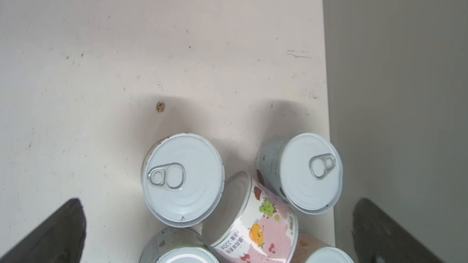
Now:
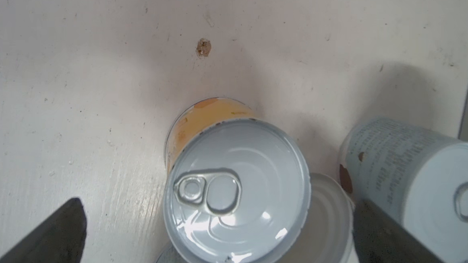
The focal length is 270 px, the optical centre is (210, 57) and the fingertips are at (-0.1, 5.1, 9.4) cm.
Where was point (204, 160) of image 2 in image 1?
[162, 159]
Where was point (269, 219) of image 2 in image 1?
[204, 190]
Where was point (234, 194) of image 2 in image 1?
[181, 176]
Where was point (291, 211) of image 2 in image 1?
[215, 184]
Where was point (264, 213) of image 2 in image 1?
[200, 186]
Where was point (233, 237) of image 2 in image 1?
[184, 203]
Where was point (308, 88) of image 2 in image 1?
[228, 123]
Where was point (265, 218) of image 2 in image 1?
[201, 189]
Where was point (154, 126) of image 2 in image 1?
[133, 160]
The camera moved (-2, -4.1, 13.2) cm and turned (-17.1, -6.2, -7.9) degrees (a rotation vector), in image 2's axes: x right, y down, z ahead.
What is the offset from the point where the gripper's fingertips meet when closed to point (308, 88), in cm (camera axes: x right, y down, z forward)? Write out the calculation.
In image 1: (228, 123)
Lens distortion: small
Without the rotation = (228, 123) rotated by (17.1, 6.2, 7.9) degrees = (253, 45)
Parallax in x = 253 - 308 = -55 px
Pixels from centre = 253 - 210 = 43 px
Depth = (focal length * move right - pixels from centre * move ahead) / parallax = (270 * (-2) - 43 * 13.2) / (-55) = (-540 - 567.6) / (-55) = -1107.6 / (-55) = 20.1 cm
Right of the camera ≈ 7.3 cm
Down from the camera ≈ 2.1 cm
From the fingertips = (right, down, depth) - fingertips = (7.3, 2.1, 20.1) - (-0.1, 5.1, 9.4) = (7.4, -3.0, 10.7) cm
Between the fingers? no
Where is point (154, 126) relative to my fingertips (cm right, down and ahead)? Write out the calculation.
In image 1: (133, 160)
Lens distortion: small, but non-square pixels can throw off triangulation
Depth by eye ≈ 18.3 cm
Right of the camera ≈ -3.9 cm
Down from the camera ≈ 4.4 cm
From the fingertips = (right, down, depth) - fingertips = (-3.9, 4.4, 18.3) - (-0.1, 5.1, 9.4) = (-3.8, -0.7, 8.9) cm
Between the fingers? no
